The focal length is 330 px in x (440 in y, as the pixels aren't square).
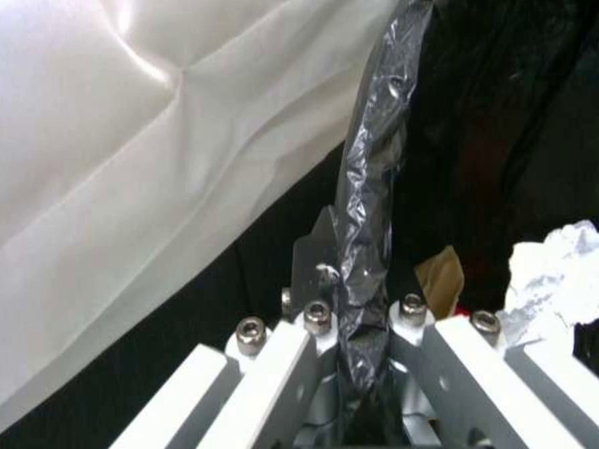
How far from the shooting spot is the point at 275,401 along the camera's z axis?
0.068 m

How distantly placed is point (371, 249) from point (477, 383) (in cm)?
4.0

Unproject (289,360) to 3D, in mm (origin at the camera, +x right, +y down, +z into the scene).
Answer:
(-2, 25, 78)

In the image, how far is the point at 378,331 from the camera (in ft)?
0.303

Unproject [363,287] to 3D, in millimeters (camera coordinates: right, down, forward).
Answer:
(19, 14, 95)

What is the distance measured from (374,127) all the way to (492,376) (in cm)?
6.2

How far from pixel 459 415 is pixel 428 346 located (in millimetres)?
15

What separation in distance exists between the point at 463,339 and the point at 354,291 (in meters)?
0.030

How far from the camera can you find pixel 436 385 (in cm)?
8.4

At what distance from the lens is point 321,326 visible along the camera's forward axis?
93 mm

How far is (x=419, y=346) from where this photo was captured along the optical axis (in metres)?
0.090

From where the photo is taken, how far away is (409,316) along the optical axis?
0.094 m

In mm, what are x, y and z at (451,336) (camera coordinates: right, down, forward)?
(38, 21, 80)

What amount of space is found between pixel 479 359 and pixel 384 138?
0.183 ft

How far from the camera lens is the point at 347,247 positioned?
3.90 inches

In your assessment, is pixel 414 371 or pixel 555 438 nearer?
pixel 555 438

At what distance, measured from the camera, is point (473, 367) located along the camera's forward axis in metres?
0.072

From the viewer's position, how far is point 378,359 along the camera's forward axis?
9.1 cm
